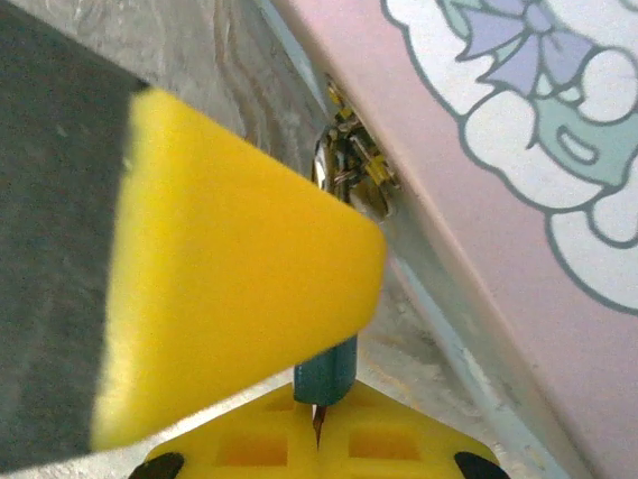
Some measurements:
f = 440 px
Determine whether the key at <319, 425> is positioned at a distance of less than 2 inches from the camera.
no

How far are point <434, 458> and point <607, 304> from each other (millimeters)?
approximately 34 millimeters

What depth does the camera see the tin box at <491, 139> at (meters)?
approximately 0.069 meters

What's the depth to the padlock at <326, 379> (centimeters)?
approximately 7.7 centimeters

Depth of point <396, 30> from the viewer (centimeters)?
approximately 7.2 centimeters

